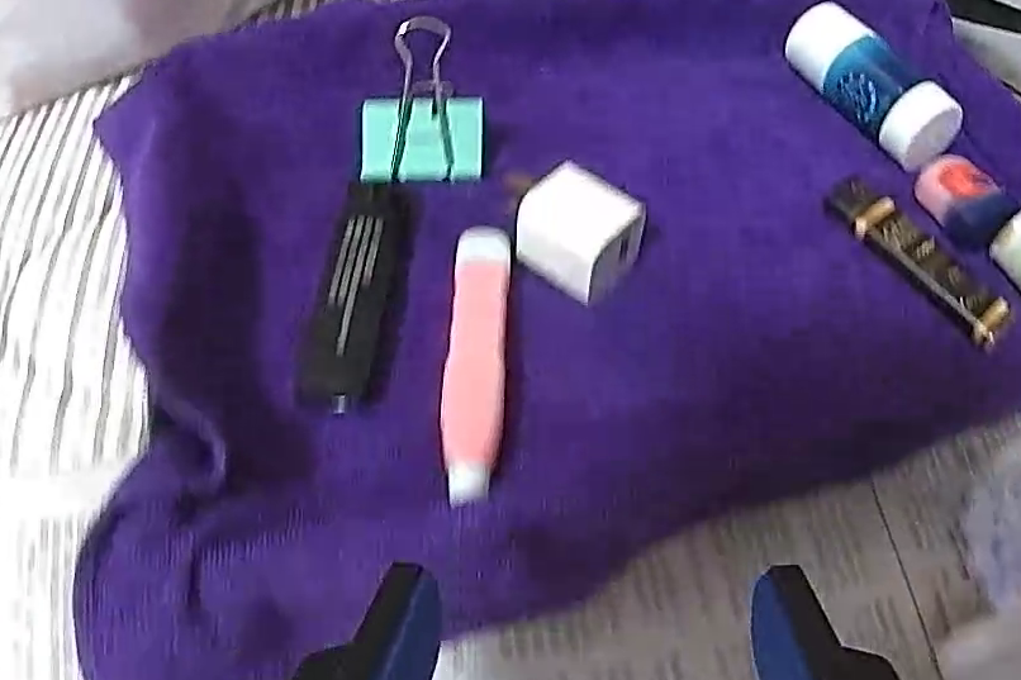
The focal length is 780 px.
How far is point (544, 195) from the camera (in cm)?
22.2
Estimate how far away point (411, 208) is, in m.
0.248
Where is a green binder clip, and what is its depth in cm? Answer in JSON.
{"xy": [423, 138], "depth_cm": 24.9}
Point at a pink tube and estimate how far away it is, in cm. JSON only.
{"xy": [475, 355], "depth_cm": 20.8}
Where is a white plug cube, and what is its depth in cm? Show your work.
Position in the image: (579, 229)
Endpoints: (546, 281), (608, 184)
Size in the image = √((608 − 546)² + (281 − 184)²) = 115 px
True size ≈ 3.4 cm
Depth = focal length × true size / size in the image = 780 × 3.4 / 115 = 23.1 cm
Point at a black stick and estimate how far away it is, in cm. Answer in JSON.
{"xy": [354, 317], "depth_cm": 21.1}
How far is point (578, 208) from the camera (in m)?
0.221
